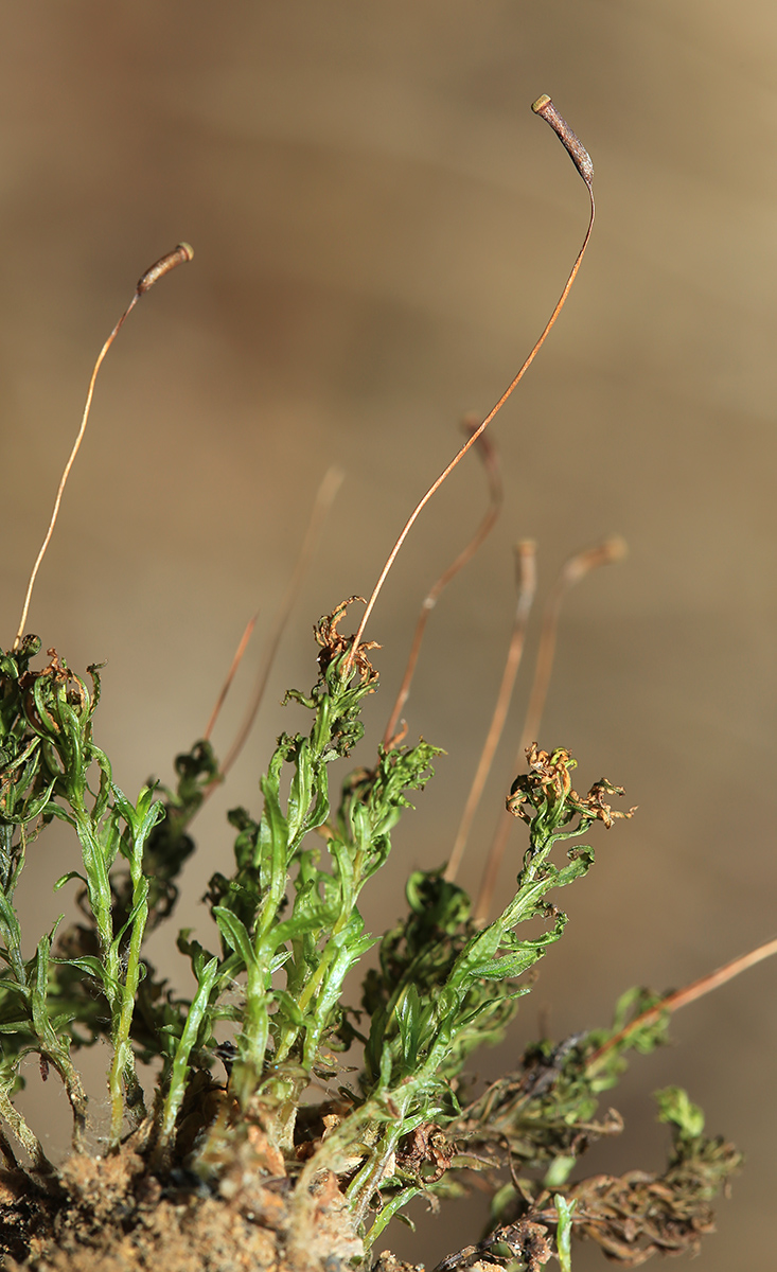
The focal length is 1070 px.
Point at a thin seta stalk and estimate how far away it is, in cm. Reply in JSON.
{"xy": [516, 380], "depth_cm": 2.6}
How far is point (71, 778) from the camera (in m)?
0.025
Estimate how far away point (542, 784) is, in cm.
2.6
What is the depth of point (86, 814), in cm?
2.5
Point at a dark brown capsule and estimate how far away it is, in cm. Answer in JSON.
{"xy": [566, 138], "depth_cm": 2.7}
